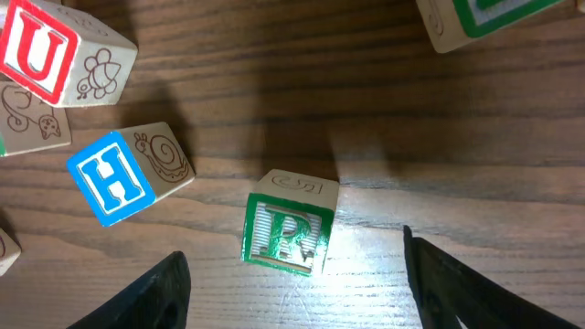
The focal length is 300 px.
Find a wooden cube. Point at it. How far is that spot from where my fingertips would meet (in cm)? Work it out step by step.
Where the fingertips would meet: pixel (288, 271), depth ≈ 9.5 cm
Wooden cube: pixel (131, 168), depth ≈ 10.9 cm
Ahead = object depth − fingertip depth = 10.9 − 9.5 = 1.4 cm
Right of the fingertips ≈ -5.8 cm
Down from the fingertips ≈ -3.3 cm
Total distance = √(ahead² + right² + down²) = √(1.4² + (-5.8)² + (-3.3)²) = 6.8 cm
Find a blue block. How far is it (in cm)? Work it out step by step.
Location: (104, 169)
Opposite edges: (90, 145), (131, 214)
Apparent span = √((131 − 90)² + (214 − 145)²) = 80 px
Physical span ≈ 3.0 cm
Distance from the camera = focal length × physical span ÷ apparent span = 300 × 3.0 ÷ 80 = 11.2 cm
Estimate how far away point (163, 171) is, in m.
0.118
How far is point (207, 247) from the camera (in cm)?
14.5
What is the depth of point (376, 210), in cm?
12.4
